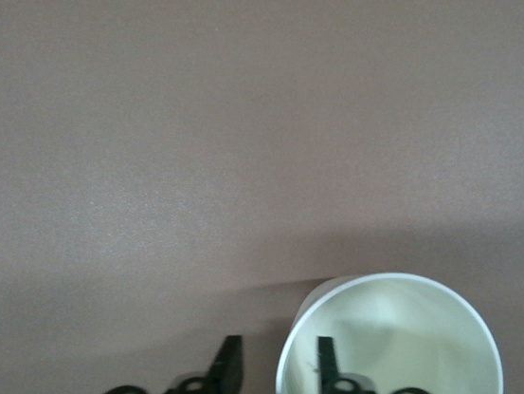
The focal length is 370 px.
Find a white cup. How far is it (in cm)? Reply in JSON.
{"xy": [405, 331], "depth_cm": 19.6}
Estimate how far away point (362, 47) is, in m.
0.207
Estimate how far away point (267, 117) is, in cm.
20.4
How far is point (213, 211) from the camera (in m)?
0.202
